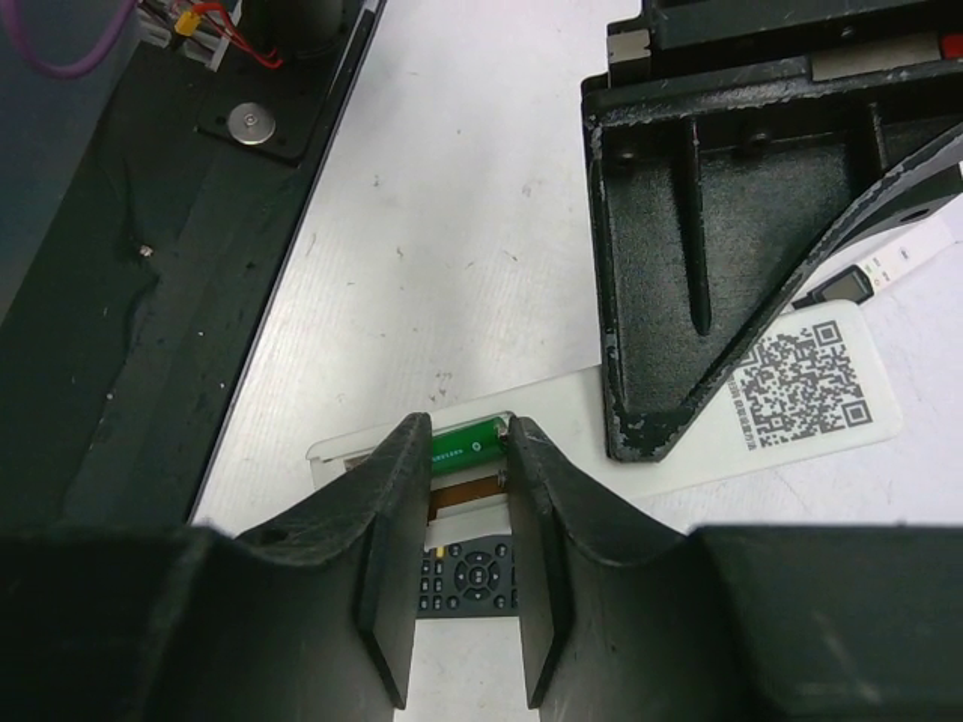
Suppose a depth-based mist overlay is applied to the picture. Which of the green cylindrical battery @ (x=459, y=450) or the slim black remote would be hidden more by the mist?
The slim black remote.

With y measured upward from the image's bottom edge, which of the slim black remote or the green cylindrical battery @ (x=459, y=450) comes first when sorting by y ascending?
The slim black remote.

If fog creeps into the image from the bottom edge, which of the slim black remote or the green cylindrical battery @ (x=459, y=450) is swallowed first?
The slim black remote.

